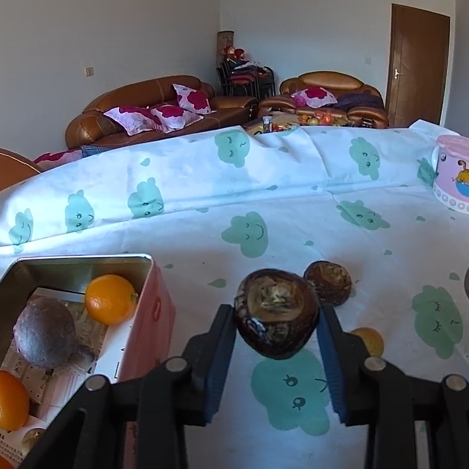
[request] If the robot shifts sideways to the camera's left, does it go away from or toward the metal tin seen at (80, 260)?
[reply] toward
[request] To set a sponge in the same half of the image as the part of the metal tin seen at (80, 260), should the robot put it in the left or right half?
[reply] left
